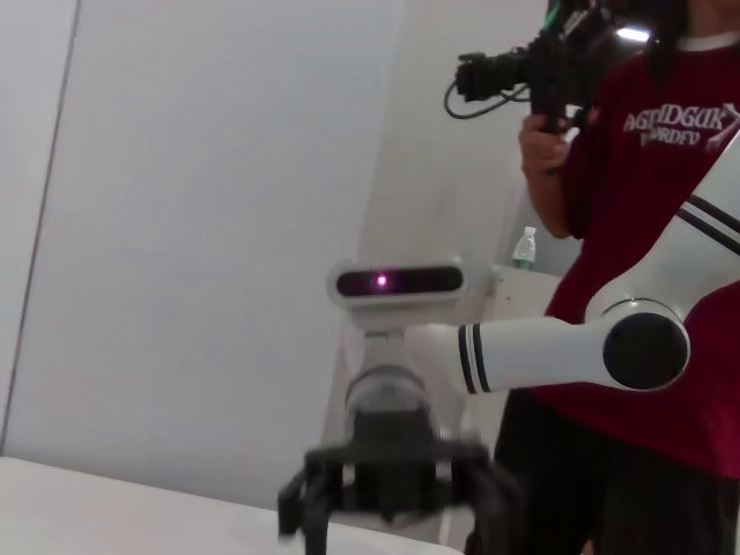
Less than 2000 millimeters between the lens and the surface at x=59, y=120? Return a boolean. true
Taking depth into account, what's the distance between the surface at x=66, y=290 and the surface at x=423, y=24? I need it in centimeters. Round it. 136 centimeters
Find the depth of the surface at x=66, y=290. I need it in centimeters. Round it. 90 centimeters
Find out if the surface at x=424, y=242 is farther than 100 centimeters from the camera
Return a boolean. true
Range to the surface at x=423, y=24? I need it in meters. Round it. 1.93 meters
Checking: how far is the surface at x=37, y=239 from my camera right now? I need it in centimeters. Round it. 89 centimeters
